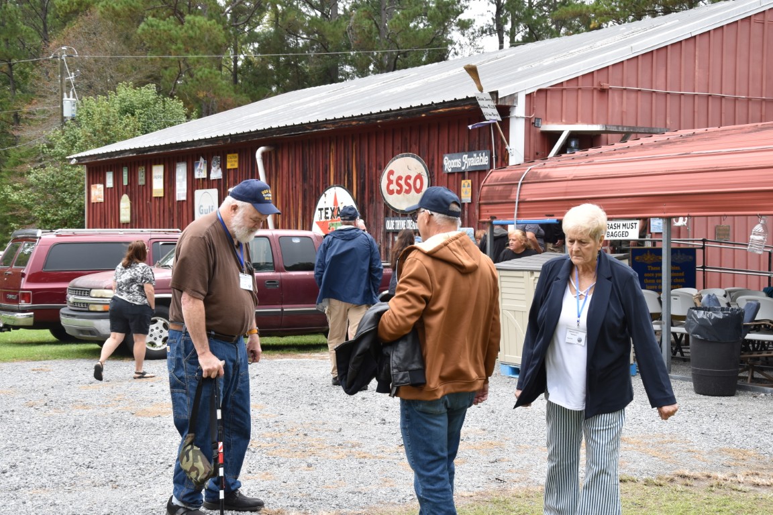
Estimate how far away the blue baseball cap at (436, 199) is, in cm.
597.0
